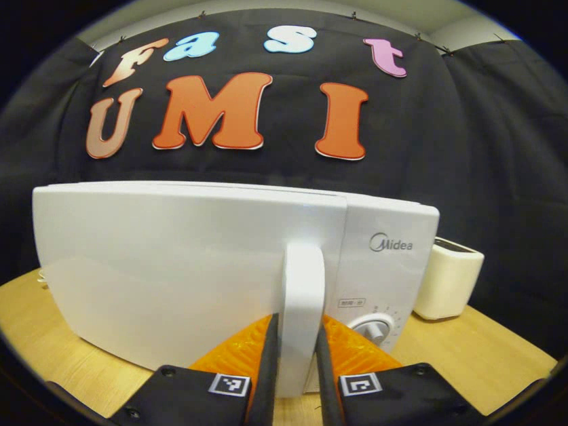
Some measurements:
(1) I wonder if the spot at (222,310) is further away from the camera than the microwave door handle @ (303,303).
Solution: yep
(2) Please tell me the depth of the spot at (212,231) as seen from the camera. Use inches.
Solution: Roughly 4.8 in.
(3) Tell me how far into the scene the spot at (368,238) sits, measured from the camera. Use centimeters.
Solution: Close to 12.8 cm.
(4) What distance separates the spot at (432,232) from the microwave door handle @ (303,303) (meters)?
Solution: The distance is about 0.110 m.
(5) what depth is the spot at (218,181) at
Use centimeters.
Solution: Estimated at 61.0 cm.
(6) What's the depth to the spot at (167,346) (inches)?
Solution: The spot at (167,346) sits about 5.2 in away.
